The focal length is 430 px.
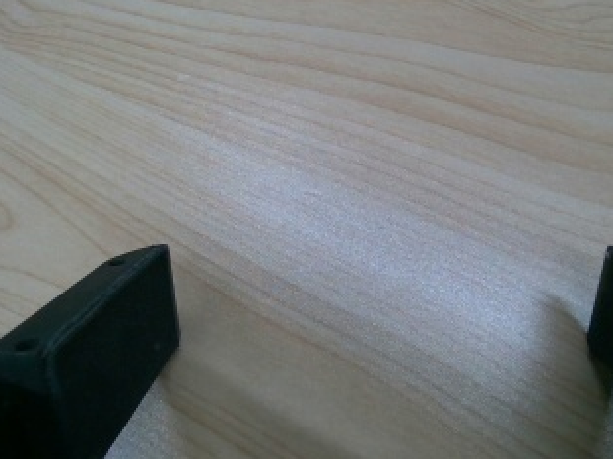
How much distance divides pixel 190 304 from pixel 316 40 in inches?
3.64

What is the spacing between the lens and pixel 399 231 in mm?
107

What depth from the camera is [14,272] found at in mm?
111

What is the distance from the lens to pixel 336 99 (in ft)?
0.419

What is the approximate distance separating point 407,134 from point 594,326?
6.7 centimetres

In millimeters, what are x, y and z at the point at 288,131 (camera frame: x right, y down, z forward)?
(-5, -28, 124)

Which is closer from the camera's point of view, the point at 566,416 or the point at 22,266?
the point at 566,416

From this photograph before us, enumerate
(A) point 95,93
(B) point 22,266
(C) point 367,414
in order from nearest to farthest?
1. (C) point 367,414
2. (B) point 22,266
3. (A) point 95,93

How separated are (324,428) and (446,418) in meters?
0.026

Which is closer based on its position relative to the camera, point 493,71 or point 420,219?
point 420,219

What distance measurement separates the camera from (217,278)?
10.6 cm

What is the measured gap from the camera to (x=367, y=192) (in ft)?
0.371

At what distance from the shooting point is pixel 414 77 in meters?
0.129

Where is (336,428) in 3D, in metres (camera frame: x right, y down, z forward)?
(0.006, 0.042, 0.089)

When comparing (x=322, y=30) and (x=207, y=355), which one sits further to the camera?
(x=322, y=30)

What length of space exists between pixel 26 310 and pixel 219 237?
0.155ft

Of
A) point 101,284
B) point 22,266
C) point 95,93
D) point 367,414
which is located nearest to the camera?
point 101,284

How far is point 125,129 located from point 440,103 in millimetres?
93

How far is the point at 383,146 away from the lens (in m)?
0.119

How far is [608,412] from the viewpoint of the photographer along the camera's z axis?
0.278 feet

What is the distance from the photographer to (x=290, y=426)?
90mm

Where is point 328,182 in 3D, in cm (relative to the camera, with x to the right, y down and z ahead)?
(0.6, -1.3, 11.5)
